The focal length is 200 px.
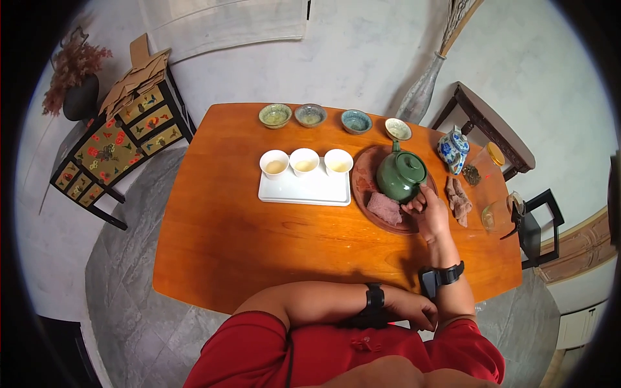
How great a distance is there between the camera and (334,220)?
435mm

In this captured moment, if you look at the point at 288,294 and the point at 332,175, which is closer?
the point at 288,294

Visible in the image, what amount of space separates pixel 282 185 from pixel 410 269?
0.351 metres

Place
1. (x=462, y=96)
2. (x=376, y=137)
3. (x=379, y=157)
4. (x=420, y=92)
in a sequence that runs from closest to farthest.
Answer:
(x=379, y=157) < (x=376, y=137) < (x=462, y=96) < (x=420, y=92)

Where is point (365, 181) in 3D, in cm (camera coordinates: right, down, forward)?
(10.8, -4.4, 46.3)

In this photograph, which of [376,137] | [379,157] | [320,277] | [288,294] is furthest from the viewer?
[376,137]

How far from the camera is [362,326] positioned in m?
0.309

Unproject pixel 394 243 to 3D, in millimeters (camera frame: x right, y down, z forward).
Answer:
(170, 99, 426)

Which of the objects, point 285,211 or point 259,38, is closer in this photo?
point 285,211

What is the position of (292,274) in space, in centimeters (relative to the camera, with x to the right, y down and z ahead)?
(-5.6, 15.0, 38.1)

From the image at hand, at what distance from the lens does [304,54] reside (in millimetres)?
900

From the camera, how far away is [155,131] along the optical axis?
2.176 feet

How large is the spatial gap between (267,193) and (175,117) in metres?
0.739

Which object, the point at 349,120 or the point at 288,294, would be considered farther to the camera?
the point at 349,120

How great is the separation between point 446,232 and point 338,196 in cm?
24.4

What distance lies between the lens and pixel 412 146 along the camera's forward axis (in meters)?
0.539

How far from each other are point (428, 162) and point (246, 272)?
572 mm

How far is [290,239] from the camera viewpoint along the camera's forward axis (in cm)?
40.7

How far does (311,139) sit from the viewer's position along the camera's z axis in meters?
0.514

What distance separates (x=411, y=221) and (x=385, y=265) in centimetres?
12.2

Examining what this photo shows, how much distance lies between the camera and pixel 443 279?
320mm

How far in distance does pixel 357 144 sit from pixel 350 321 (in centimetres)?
43.8

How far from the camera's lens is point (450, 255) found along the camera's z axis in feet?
1.037
